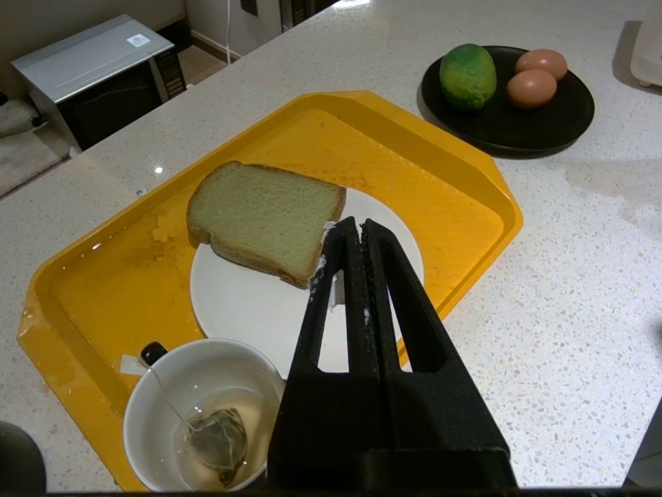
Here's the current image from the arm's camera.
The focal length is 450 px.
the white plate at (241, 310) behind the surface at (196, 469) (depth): 8.6 cm.
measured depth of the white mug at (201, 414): 30.7 cm.
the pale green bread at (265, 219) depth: 41.6 cm.
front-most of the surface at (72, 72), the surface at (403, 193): The surface at (403, 193).
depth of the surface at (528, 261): 43.0 cm.
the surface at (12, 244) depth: 43.4 cm.
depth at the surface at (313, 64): 61.5 cm.
